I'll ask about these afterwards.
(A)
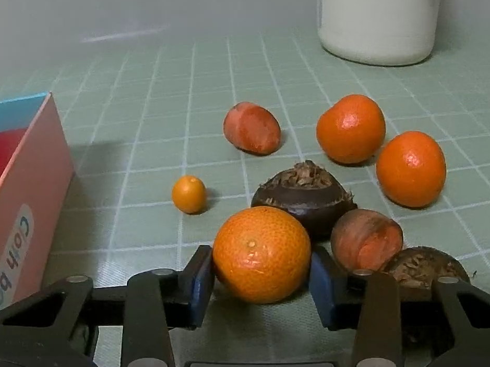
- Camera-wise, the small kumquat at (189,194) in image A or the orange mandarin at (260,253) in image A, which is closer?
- The orange mandarin
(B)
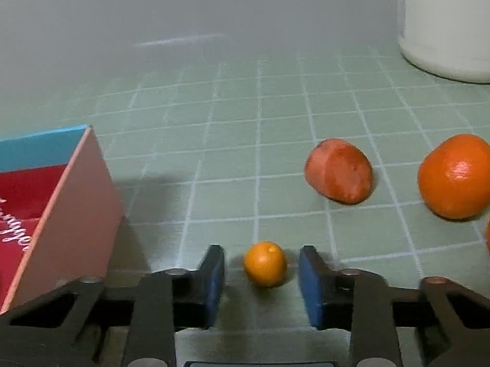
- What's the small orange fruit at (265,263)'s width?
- About 2 cm
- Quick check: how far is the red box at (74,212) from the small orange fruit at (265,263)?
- About 8 cm
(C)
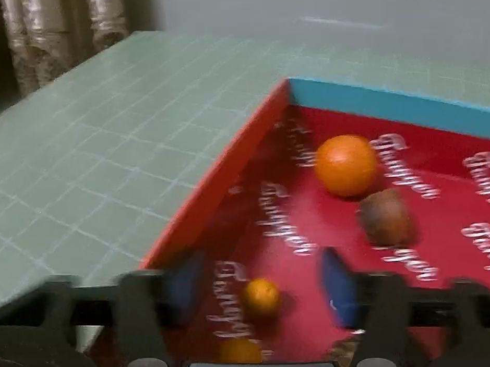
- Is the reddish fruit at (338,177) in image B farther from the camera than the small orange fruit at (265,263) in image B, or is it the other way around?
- The reddish fruit
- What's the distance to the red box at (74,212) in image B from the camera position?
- About 15 cm
